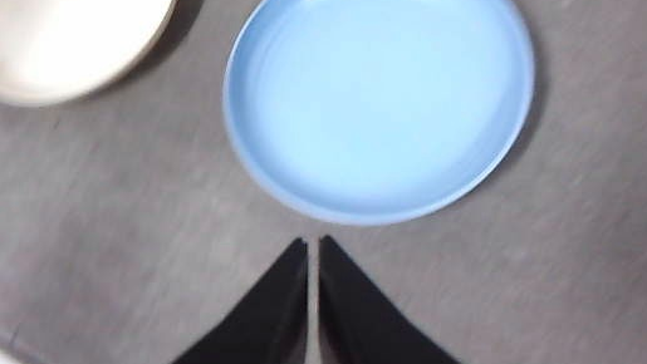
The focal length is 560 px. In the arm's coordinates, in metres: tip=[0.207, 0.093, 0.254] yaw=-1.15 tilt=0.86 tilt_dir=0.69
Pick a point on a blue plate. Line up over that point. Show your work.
Blue plate: pixel (380, 77)
Spot straight below the gripper: (428, 341)
Offset right in the image: about -0.017 m
Offset up in the image: about 0.168 m
Image right, in the arm's axes = (cos(yaw), sin(yaw)) = (cos(-1.15), sin(-1.15)) = (0.408, -0.913)
Image up, in the arm's axes = (-sin(yaw), cos(yaw)) = (0.913, 0.408)
Move = offset right * image right + offset up * image up = -0.017 * (0.408, -0.913) + 0.168 * (0.913, 0.408) = (0.146, 0.084) m
Goal = tip + move = (0.207, 0.093) + (0.146, 0.084) = (0.353, 0.177) m
Length of the move = sqrt(0.146^2 + 0.084^2) = 0.168 m
Already lined up (within 0.02 m)? 0.168 >= 0.02, so no
